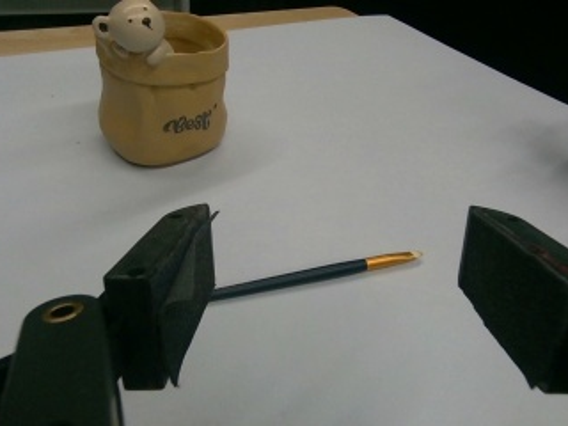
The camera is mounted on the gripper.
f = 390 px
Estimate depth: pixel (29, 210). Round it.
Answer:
9 inches
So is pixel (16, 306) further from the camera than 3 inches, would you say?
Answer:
yes
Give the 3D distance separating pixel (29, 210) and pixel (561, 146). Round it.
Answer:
19 inches
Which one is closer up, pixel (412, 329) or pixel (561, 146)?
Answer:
pixel (412, 329)
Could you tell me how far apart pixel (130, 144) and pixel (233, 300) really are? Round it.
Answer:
5 inches
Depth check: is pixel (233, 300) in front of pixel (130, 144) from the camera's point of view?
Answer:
yes
